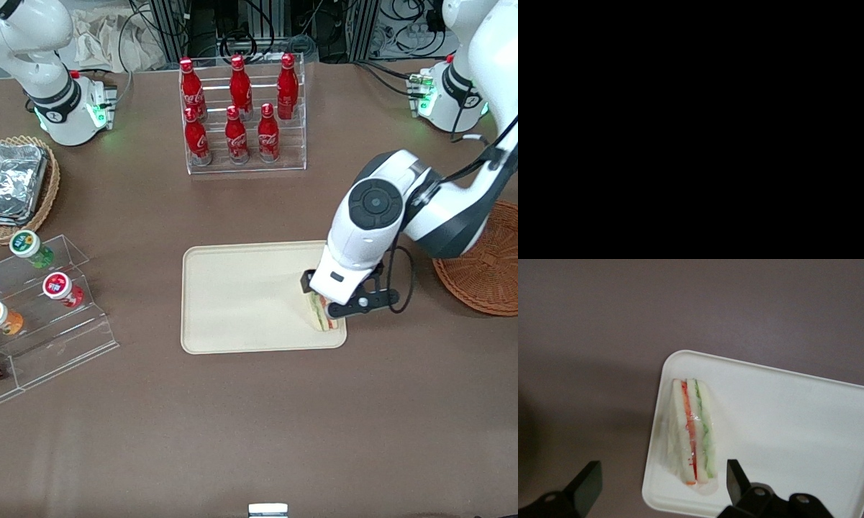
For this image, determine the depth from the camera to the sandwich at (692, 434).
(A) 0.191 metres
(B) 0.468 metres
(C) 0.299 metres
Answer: (C) 0.299 metres
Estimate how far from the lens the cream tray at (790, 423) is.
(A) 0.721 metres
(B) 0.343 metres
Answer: (B) 0.343 metres
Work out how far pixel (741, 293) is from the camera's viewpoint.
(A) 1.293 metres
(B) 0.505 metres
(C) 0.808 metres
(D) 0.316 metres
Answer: (D) 0.316 metres
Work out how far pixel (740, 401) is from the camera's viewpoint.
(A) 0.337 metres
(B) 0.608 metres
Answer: (A) 0.337 metres
